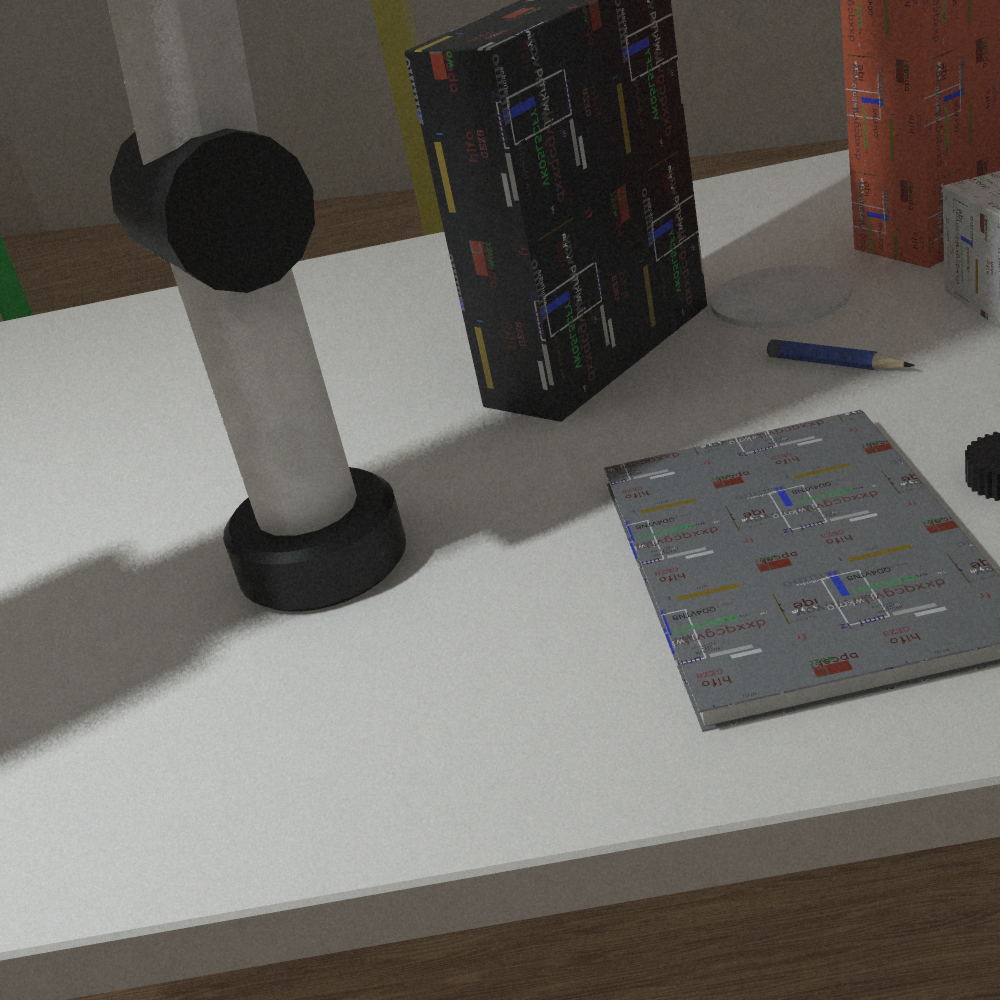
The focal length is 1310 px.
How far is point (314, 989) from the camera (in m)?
1.336
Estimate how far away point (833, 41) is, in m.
3.209
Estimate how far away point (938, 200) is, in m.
0.827
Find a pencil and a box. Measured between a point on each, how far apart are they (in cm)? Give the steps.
Pencil: pixel (832, 355), depth ≈ 75.0 cm
Box: pixel (562, 192), depth ≈ 71.9 cm
Gap across the image ≈ 17.8 cm
Depth gap = 75.0 - 71.9 = 3.1 cm
Straight-line distance = sqrt(gap across the image^2 + depth gap^2) = sqrt(17.8^2 + 3.1^2) = 18.1 cm
